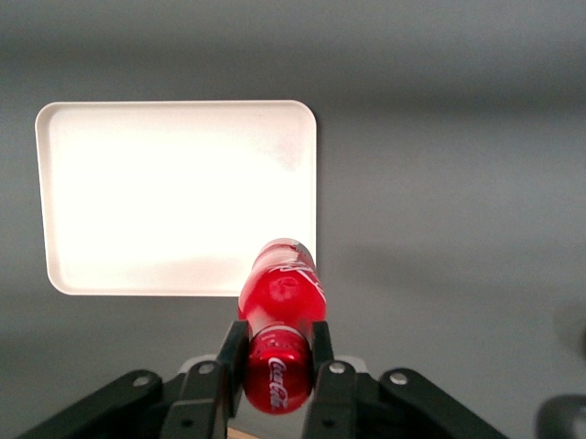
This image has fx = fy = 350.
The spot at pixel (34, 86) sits 0.472m from the camera.
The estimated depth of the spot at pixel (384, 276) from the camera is 0.500m.
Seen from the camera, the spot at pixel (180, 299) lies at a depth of 0.506m.
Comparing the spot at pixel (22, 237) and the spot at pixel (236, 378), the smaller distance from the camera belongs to the spot at pixel (236, 378).
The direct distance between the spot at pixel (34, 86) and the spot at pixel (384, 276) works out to 0.545m.
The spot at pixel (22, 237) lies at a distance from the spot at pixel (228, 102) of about 0.350m.
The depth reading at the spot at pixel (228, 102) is 0.471m.
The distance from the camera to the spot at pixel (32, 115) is 0.476m.
